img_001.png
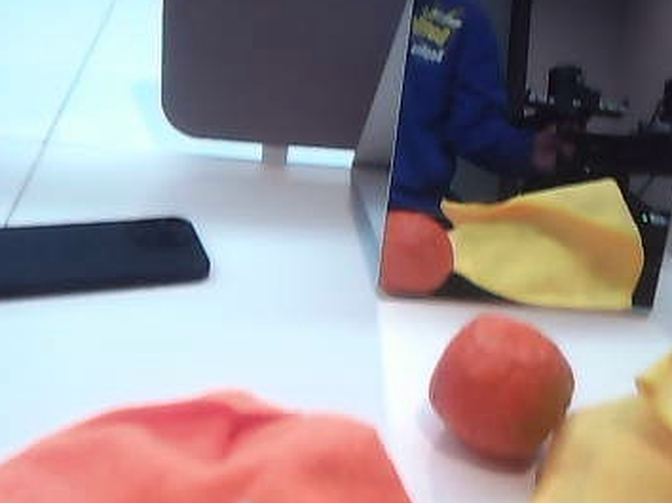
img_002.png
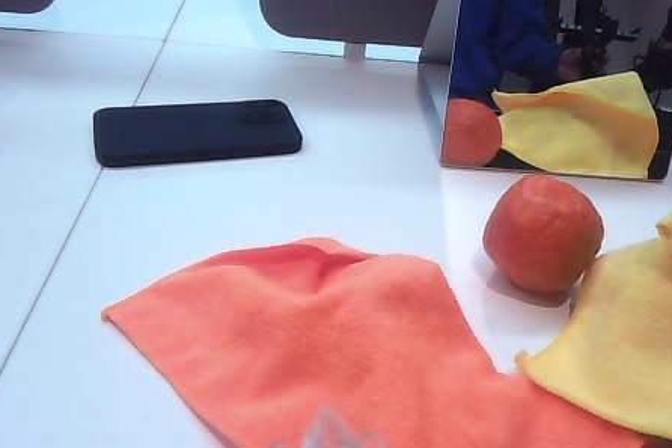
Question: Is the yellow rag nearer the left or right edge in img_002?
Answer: right

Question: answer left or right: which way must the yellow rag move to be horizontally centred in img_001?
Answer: left

